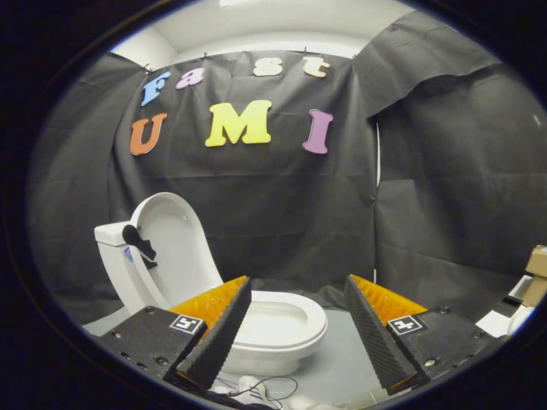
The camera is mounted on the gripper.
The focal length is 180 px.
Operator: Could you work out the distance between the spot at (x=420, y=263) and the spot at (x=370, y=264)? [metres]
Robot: around 0.453m
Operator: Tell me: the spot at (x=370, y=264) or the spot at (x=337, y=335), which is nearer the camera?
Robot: the spot at (x=337, y=335)
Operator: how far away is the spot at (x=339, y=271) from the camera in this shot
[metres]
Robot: around 1.089m
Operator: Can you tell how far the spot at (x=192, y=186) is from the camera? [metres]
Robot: around 1.063m
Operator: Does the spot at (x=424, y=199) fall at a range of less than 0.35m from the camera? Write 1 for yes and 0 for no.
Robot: 0
